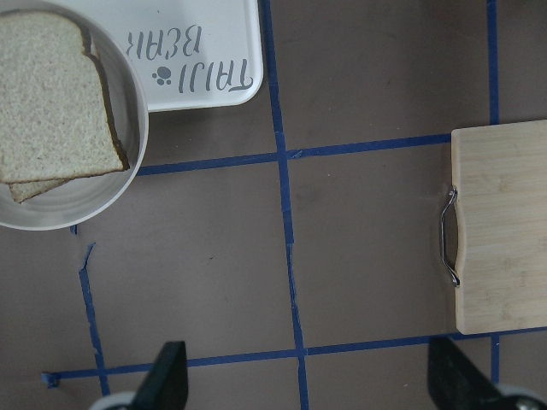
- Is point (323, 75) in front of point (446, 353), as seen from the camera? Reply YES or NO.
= NO
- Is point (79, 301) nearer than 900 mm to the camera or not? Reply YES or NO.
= YES
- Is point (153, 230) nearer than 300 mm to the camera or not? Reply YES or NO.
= NO
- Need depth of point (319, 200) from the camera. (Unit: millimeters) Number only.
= 450
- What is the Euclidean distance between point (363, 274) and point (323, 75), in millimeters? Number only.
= 229
